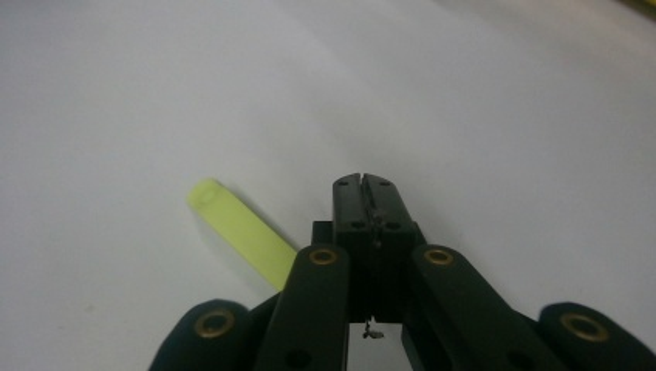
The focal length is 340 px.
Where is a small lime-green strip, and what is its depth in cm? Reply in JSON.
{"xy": [265, 251], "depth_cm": 10.6}
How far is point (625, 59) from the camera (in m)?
0.15
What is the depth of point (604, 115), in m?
0.14
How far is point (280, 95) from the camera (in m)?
0.15
